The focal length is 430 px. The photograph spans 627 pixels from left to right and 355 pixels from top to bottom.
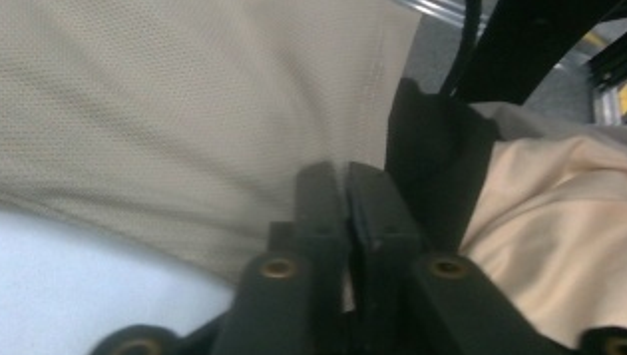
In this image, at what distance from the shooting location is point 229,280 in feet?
0.38

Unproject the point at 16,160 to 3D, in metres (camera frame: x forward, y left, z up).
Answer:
(0.102, 0.072, 0.004)

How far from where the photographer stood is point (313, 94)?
13.7cm

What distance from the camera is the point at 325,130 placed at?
13.2 cm

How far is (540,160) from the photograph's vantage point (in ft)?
0.80

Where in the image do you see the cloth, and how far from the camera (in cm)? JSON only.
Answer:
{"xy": [122, 62], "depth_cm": 12.1}

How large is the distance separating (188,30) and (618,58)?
1205 millimetres

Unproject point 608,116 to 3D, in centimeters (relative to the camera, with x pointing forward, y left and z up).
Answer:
(101.4, -67.7, 14.0)

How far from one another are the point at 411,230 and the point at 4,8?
11.8cm

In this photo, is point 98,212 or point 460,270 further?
point 98,212

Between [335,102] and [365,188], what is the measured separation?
0.05 meters

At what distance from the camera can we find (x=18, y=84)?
4.21 inches

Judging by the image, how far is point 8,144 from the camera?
0.334 ft

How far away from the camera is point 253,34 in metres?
0.14

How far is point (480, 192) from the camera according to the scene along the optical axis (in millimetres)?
229

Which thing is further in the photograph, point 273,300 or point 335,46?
point 335,46

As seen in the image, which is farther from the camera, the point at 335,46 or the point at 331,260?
the point at 335,46
